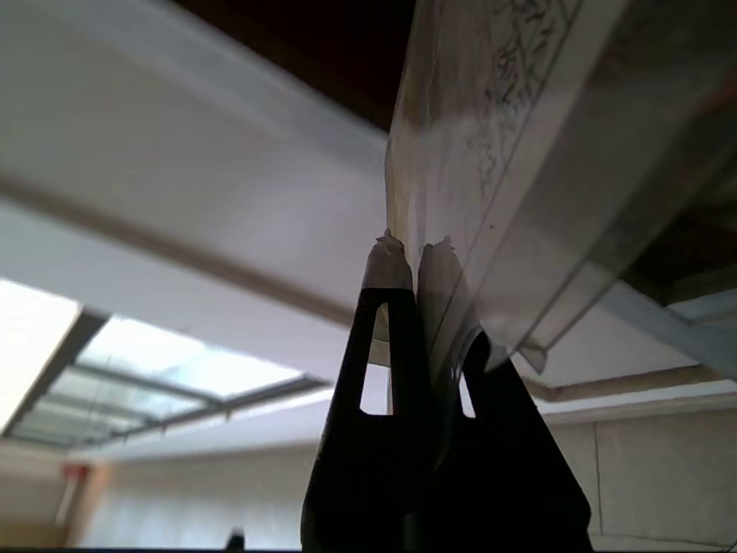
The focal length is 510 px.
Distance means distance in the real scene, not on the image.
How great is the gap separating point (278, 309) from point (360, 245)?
0.28 m

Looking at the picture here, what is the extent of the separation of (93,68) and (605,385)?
1.22 metres

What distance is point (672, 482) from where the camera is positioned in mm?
1242

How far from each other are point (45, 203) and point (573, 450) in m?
1.42

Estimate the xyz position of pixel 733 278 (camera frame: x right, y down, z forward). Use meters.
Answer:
(0.264, 0.001, 0.369)

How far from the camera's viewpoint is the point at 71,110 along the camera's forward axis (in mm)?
605

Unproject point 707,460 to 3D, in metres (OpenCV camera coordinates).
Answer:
(0.800, 0.435, 1.200)

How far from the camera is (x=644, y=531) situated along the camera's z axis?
4.102 feet

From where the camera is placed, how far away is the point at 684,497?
1209mm

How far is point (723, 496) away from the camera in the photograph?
1.15 m

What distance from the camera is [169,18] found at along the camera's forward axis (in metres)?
0.22

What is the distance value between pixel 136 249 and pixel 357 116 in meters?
0.72

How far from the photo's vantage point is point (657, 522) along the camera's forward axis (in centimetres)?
123.5

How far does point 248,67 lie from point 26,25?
0.41 meters

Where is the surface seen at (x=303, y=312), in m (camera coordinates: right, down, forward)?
(-0.129, 0.071, 1.017)

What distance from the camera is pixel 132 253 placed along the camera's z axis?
87.2 cm

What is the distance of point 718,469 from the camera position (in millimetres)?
1176
